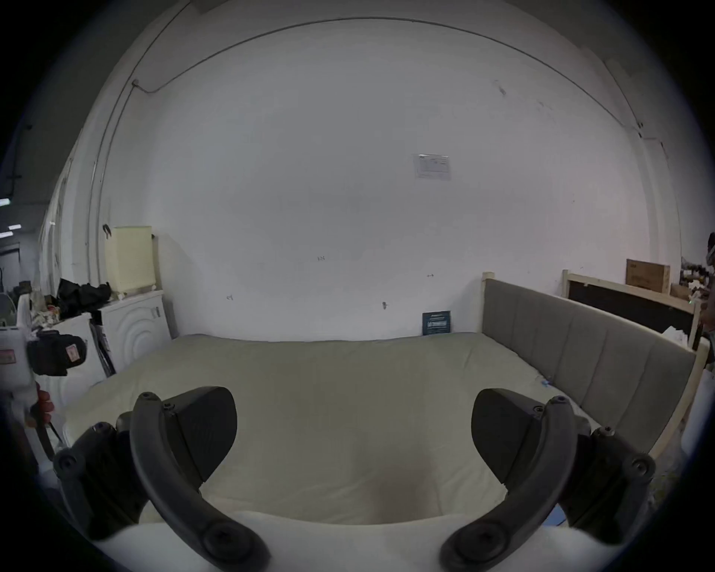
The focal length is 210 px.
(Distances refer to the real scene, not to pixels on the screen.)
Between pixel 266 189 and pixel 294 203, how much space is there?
0.698 feet

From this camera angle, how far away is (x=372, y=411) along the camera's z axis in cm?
58.7

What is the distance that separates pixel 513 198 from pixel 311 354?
1.543 m

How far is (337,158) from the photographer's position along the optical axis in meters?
1.071

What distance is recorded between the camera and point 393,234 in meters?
1.132

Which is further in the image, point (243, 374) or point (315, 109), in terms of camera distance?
point (315, 109)

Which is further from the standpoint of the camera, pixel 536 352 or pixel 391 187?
pixel 391 187

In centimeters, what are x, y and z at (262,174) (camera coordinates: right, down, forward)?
(-57.7, -68.3, 109.0)

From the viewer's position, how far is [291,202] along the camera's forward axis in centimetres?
111.8

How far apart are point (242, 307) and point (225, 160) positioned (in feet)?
3.276

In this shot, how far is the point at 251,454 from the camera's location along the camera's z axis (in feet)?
1.286

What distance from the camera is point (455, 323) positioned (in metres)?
1.195

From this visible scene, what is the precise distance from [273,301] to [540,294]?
1346 mm

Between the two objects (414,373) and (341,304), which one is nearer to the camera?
(414,373)

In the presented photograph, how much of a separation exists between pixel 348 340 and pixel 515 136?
6.061ft

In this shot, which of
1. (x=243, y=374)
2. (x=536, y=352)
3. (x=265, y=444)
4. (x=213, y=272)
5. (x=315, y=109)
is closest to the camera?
(x=265, y=444)

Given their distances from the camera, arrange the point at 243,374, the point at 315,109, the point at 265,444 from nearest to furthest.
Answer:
the point at 265,444
the point at 243,374
the point at 315,109

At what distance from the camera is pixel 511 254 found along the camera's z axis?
1118 millimetres

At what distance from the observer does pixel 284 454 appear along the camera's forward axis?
0.412 m

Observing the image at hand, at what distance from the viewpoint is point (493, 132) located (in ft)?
3.243

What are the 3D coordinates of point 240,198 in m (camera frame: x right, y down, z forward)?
(-0.729, -0.548, 1.117)

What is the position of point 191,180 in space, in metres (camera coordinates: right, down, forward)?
(-1.203, -0.769, 1.092)

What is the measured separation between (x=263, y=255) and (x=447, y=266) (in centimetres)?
108.2
